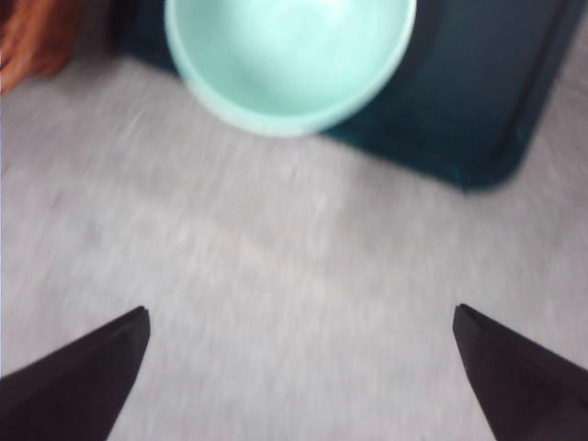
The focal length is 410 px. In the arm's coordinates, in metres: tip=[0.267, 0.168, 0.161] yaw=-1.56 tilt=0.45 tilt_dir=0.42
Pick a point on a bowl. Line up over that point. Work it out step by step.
Bowl: at (282, 68)
Where the gripper would land: (341, 276)
Error right in the picture ~ -0.037 m
Error up in the picture ~ 0.126 m
Picture right, in the arm's axes = (cos(yaw), sin(yaw)) = (cos(-1.56), sin(-1.56)) = (0.011, -1.000)
Picture up, in the arm's axes = (-sin(yaw), cos(yaw)) = (1.000, 0.011)
Move = error right * picture right + error up * picture up = -0.037 * (0.011, -1.000) + 0.126 * (1.000, 0.011) = (0.126, 0.038) m
Target = tip + move = (0.267, 0.168) + (0.126, 0.038) = (0.393, 0.206) m
Distance to move = sqrt(0.126**2 + 0.038**2) = 0.132 m
Lined up before moving (within 0.02 m)? 0.132 >= 0.02, so no
